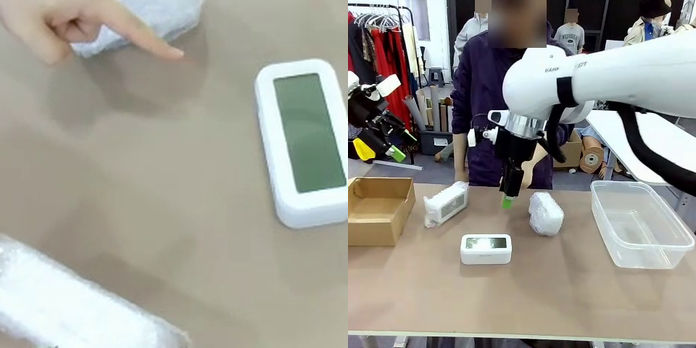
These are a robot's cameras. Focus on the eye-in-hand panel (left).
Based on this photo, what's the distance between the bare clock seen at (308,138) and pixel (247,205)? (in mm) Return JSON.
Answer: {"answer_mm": 79}
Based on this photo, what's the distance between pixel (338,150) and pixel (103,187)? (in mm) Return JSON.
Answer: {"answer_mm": 208}
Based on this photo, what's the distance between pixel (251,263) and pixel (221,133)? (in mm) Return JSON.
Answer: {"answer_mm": 124}
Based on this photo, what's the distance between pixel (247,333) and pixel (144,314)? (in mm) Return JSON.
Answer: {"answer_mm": 98}
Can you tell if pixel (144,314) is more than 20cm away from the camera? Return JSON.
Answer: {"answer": true}
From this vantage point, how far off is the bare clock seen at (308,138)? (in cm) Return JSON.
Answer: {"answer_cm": 42.4}
